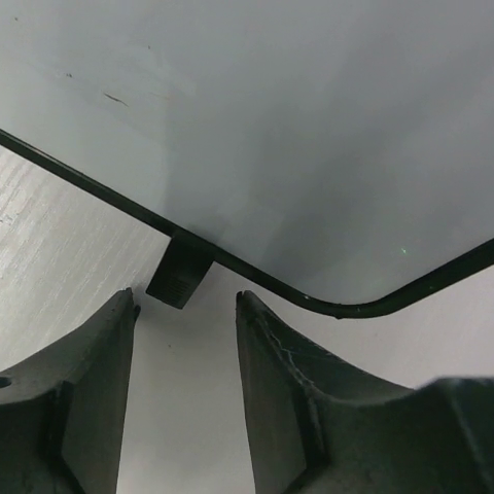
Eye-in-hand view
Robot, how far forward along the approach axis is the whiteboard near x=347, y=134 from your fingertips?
1.9 in
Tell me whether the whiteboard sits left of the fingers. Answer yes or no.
No
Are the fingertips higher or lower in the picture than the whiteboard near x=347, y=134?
Lower
